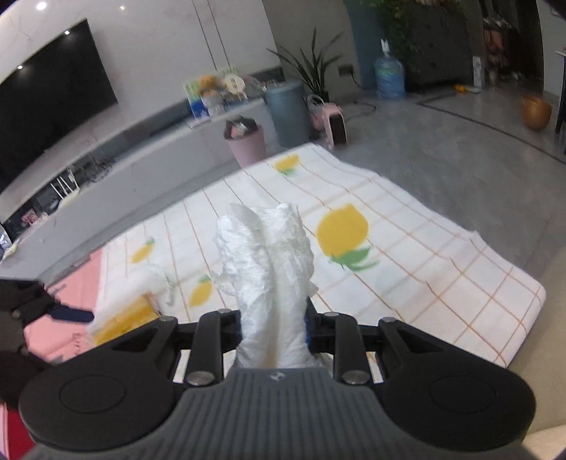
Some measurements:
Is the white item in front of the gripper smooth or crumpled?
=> The white item is crumpled.
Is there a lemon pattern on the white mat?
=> Yes, there is
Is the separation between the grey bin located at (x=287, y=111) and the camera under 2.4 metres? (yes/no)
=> Yes.
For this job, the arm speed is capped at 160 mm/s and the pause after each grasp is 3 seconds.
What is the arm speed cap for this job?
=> The arm speed is capped at 160 mm/s.
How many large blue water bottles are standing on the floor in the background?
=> One
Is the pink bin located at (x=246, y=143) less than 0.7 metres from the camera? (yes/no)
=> No.
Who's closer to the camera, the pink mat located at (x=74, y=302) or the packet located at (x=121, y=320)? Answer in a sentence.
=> Comparing the pink mat located at (x=74, y=302) with the packet located at (x=121, y=320), the nearer to the camera is the packet.
